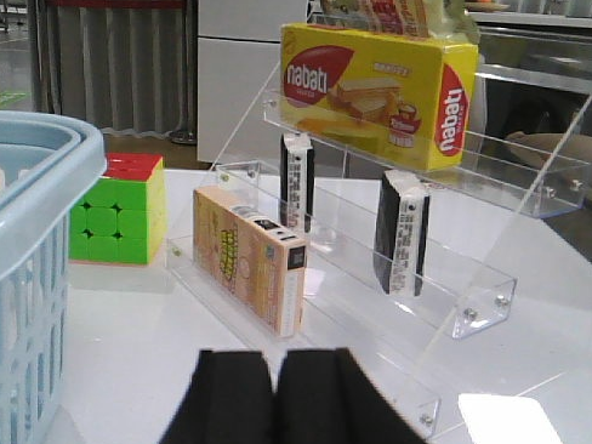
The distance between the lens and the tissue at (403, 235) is 0.402 meters.
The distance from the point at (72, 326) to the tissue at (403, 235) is 0.282 meters.
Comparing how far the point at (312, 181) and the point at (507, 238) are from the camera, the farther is the point at (312, 181).
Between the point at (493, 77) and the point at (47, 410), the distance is 0.381 meters.
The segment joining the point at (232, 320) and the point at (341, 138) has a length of 0.184 meters.
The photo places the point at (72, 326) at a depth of 0.487 meters.
